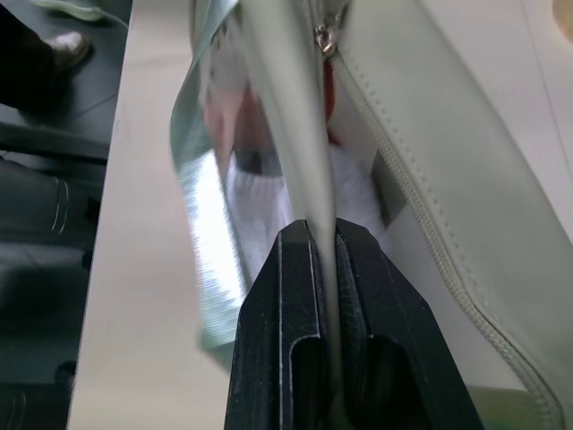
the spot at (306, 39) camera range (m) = 0.094
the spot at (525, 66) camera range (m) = 0.339
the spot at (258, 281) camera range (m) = 0.068
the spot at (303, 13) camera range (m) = 0.096
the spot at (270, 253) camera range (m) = 0.074
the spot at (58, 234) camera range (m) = 0.456
